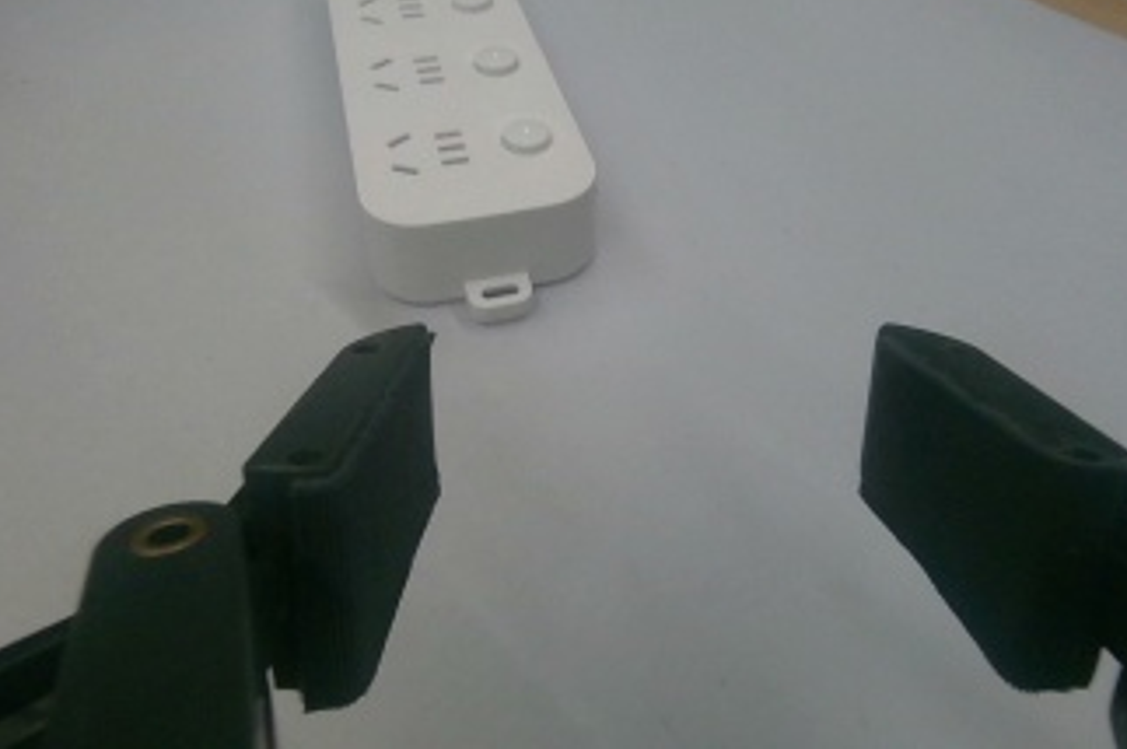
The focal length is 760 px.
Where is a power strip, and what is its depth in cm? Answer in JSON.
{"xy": [477, 173], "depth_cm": 21.4}
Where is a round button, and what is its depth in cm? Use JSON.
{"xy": [526, 134], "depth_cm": 22.3}
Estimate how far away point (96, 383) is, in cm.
20.0
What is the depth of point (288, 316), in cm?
21.8
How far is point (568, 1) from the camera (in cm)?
34.2
